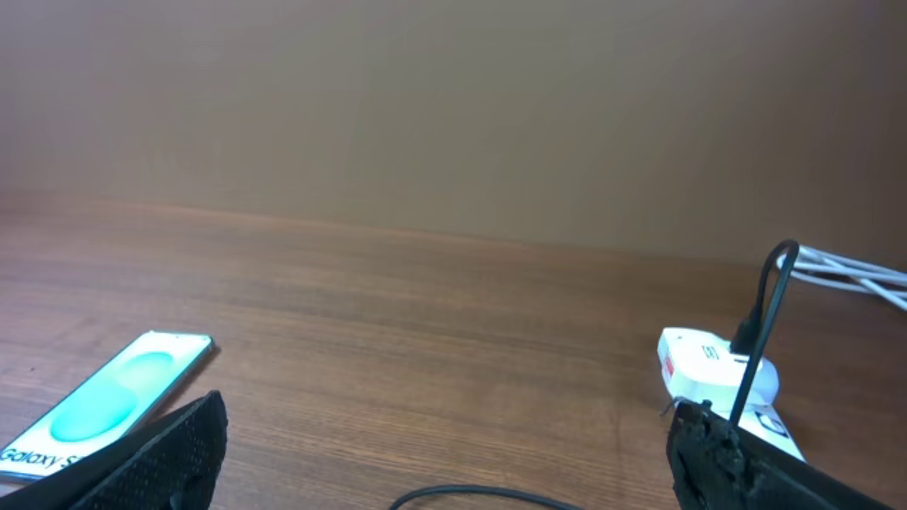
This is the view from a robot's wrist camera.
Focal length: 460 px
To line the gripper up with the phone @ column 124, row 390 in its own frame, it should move 24.5 cm to the left and 16.3 cm down.
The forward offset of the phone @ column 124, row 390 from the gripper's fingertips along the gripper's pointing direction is 19.4 cm.
